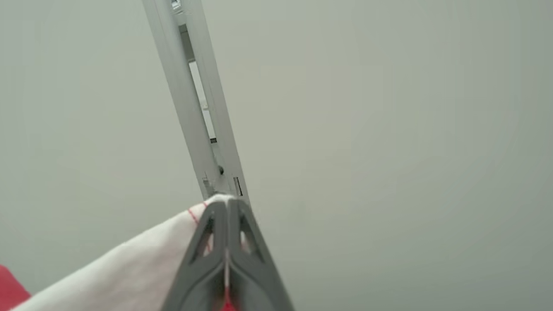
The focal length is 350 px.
From the lens, the spot at pixel (402,8) is about thirty-nine centimetres away.
Measured from the camera, the spot at pixel (440,299) is fifty-two centimetres away.
The spot at pixel (368,127) lies at roughly forty-four centimetres from the camera.
Of the spot at pixel (423,309) and the spot at pixel (518,137), nearest the camera position is the spot at pixel (518,137).
The camera is separated from the spot at pixel (366,212) by forty-eight centimetres.
The spot at pixel (481,221) appears at a camera distance of forty-seven centimetres.
A straight line from the spot at pixel (368,127) to the spot at pixel (423,309) would be twenty-nine centimetres long.
The spot at pixel (402,8) and the spot at pixel (440,299) sit about thirty-nine centimetres from each other.
